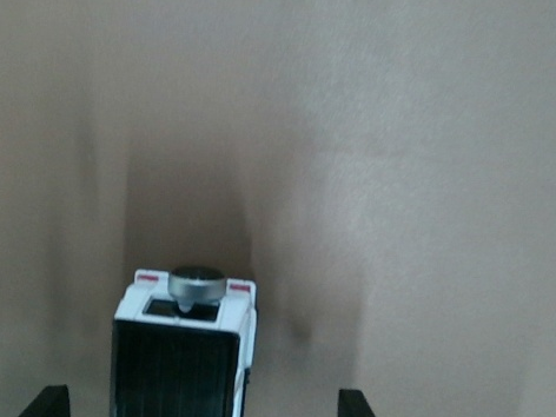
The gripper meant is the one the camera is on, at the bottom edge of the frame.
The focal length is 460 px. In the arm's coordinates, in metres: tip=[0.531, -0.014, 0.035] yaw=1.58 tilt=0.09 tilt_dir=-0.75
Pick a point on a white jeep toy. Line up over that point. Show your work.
White jeep toy: pixel (180, 404)
Spot straight below the gripper: (208, 400)
Error right in the image ~ -0.009 m
Error up in the image ~ 0.004 m
Image right, in the arm's axes = (cos(yaw), sin(yaw)) = (cos(1.58), sin(1.58)) = (-0.009, 1.000)
Image up, in the arm's axes = (-sin(yaw), cos(yaw)) = (-1.000, -0.009)
Move = error right * image right + error up * image up = -0.009 * (-0.009, 1.000) + 0.004 * (-1.000, -0.009) = (-0.004, -0.009) m
New position = tip + move = (0.531, -0.014) + (-0.004, -0.009) = (0.527, -0.023) m
Distance to move = sqrt((-0.004)**2 + (-0.009)**2) = 0.010 m
Lined up already (within 0.02 m)? 0.010 < 0.02, so yes
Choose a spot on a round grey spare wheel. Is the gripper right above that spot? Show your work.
Round grey spare wheel: pixel (198, 284)
Spot straight below the gripper: (208, 400)
Error right in the image ~ -0.004 m
Error up in the image ~ 0.042 m
Image right, in the arm's axes = (cos(yaw), sin(yaw)) = (cos(1.58), sin(1.58)) = (-0.009, 1.000)
Image up, in the arm's axes = (-sin(yaw), cos(yaw)) = (-1.000, -0.009)
Move = error right * image right + error up * image up = -0.004 * (-0.009, 1.000) + 0.042 * (-1.000, -0.009) = (-0.042, -0.004) m
New position = tip + move = (0.531, -0.014) + (-0.042, -0.004) = (0.489, -0.018) m
Distance to move = sqrt((-0.042)**2 + (-0.004)**2) = 0.042 m
Lined up (within 0.02 m)? 0.042 >= 0.02, so no
